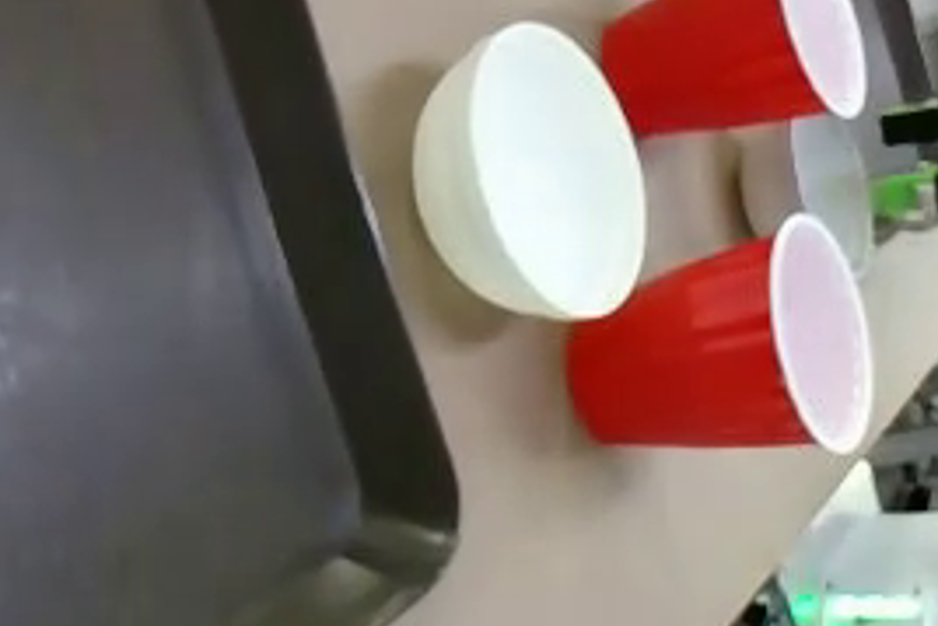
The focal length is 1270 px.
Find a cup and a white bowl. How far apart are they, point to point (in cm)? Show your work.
Cup: pixel (747, 347), depth ≈ 47.8 cm
White bowl: pixel (526, 169), depth ≈ 46.5 cm
Offset in the image plane ≈ 10.6 cm
Depth offset = 47.8 − 46.5 = 1.3 cm
Distance = √(offset in the image plane² + depth offset²) = √(10.6² + 1.3²) = 10.7 cm
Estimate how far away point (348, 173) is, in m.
0.394
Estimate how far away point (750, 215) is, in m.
0.737
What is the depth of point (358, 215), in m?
0.396
